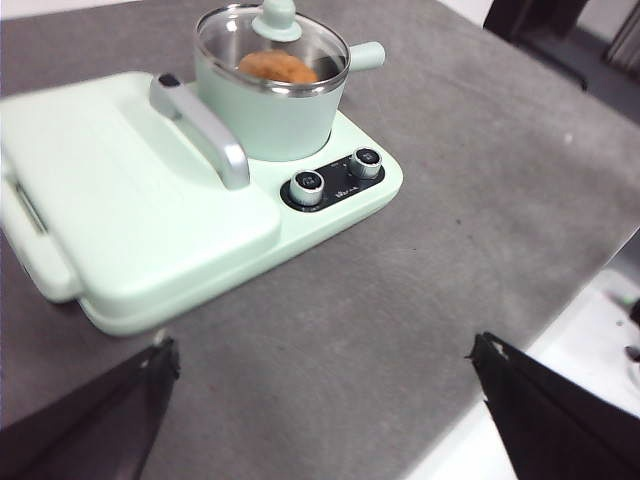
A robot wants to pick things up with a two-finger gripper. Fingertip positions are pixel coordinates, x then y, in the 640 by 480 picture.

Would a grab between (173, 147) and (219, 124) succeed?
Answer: Yes

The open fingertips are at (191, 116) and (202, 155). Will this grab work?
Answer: No

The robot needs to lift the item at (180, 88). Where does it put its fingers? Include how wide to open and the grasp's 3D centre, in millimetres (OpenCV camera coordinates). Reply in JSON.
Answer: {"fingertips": [[181, 164], [245, 143]], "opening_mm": 65, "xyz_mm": [-101, -78, 407]}

